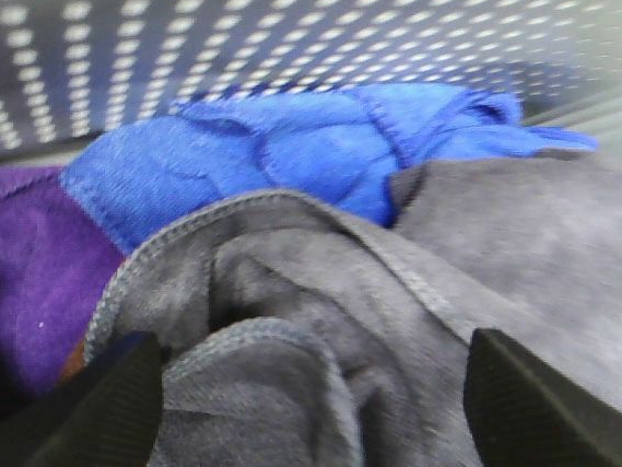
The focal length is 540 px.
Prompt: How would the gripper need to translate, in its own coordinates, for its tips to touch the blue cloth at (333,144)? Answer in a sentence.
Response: Head 0.9cm to the right, 3.2cm up and 9.0cm forward.

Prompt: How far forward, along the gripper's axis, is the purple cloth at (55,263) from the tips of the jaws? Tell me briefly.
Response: About 6.3cm along the axis.

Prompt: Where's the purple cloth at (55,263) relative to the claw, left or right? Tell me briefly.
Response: left

